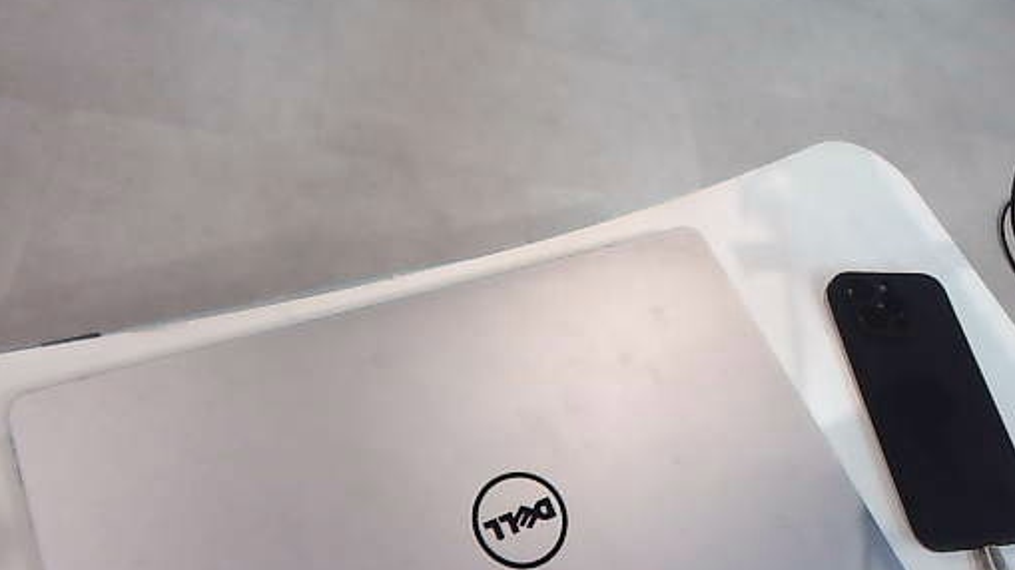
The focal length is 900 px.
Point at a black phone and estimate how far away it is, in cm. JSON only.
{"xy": [952, 461], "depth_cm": 48.3}
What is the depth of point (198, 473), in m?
0.34
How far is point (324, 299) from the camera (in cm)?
41.0
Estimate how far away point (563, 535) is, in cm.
37.7
